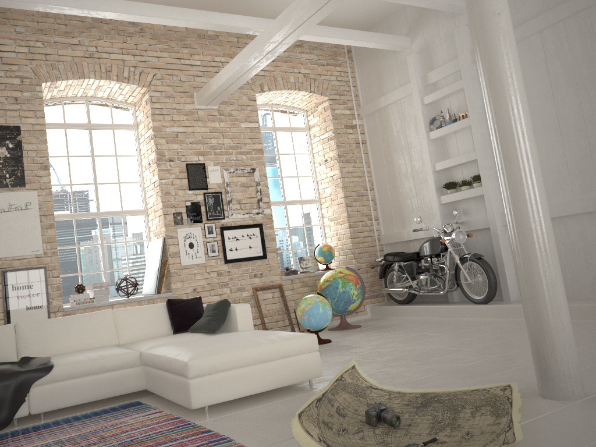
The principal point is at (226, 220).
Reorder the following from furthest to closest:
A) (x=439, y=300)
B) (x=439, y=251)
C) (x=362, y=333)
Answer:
(x=439, y=300)
(x=439, y=251)
(x=362, y=333)

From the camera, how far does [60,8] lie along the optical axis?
224 inches

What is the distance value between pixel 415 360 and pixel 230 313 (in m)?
1.77

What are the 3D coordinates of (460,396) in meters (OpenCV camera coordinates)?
(1.50, 1.13, 3.33)

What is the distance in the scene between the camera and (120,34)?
7.26m

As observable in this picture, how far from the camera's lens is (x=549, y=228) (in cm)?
312

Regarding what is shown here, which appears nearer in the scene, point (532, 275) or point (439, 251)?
point (532, 275)

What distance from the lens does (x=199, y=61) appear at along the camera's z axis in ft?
25.5

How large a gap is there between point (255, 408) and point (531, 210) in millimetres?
2245

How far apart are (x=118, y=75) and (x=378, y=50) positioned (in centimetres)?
438

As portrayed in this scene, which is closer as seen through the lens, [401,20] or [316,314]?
[316,314]

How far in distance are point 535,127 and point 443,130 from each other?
1.26 metres

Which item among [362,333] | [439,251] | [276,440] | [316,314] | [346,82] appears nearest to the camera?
[276,440]

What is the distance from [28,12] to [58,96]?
1.13 meters

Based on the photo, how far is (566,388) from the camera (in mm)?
3018

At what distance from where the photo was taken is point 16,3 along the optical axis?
216 inches

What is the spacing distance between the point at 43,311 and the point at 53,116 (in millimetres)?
2812

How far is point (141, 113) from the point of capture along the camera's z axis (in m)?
7.68

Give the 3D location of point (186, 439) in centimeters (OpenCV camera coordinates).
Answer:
(-25, 135, 320)

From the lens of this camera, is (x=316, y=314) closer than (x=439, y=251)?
Yes

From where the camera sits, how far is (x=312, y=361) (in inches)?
162

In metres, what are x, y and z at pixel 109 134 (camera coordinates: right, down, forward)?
(-1.73, -1.28, 7.70)

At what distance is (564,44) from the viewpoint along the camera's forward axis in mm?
6036
